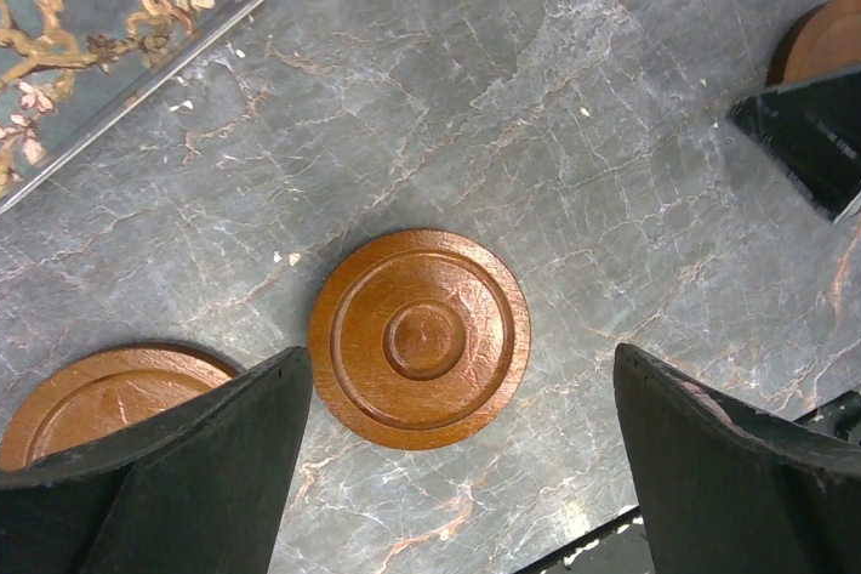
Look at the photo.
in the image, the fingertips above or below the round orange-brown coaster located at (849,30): below
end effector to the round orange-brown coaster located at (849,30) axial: 8.6 inches
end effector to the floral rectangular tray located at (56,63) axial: 4.8 inches
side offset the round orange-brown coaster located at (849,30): right by 8.7 inches
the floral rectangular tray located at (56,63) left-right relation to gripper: left
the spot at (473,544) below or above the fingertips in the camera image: below
